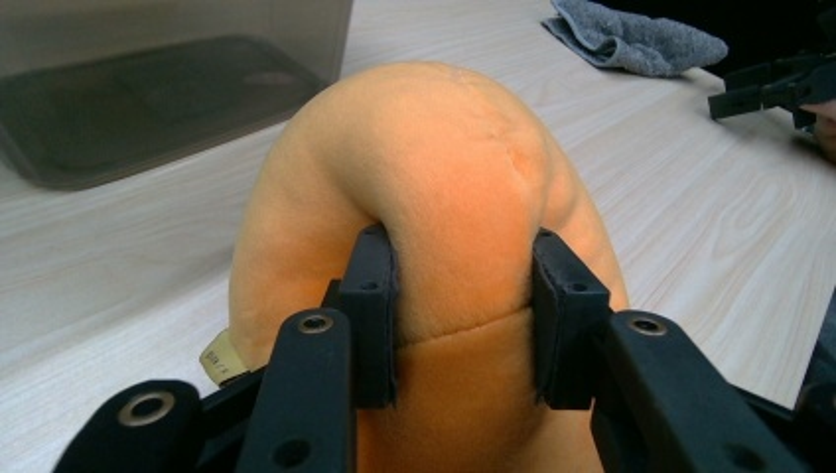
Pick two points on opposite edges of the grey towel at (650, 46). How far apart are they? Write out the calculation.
Actual size ~ 19.3 cm
Edge pixels: (543, 22), (716, 61)
Size in pixels = sqrt((716 - 543)**2 + (61 - 22)**2) = 177 px
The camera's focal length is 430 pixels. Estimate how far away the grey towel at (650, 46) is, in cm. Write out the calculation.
Depth = focal length * actual size / size in pixels = 430 * 19.3 / 177 = 46.9 cm
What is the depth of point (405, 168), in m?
0.09
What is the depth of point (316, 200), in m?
0.10
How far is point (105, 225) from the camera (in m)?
0.20
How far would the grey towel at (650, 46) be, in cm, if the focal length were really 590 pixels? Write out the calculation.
Depth = focal length * actual size / size in pixels = 590 * 19.3 / 177 = 64.3 cm
